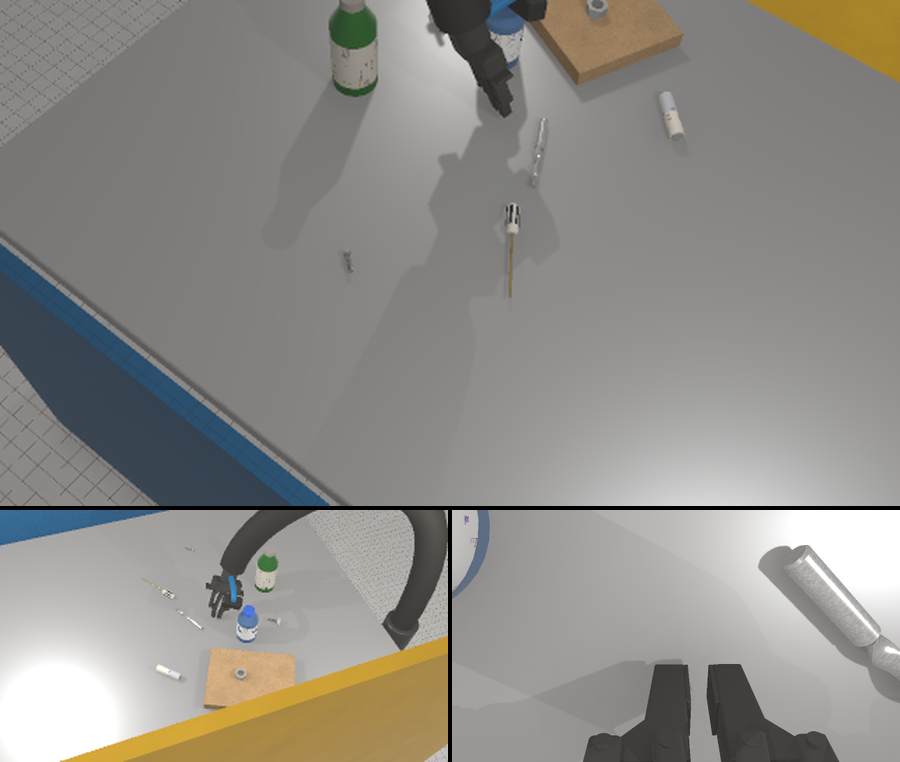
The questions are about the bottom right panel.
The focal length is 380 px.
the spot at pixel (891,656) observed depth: 14.5 cm
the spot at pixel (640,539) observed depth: 11.7 cm
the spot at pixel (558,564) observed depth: 11.3 cm
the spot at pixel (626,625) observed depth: 12.2 cm
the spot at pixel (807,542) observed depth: 13.3 cm
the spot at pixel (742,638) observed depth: 13.5 cm
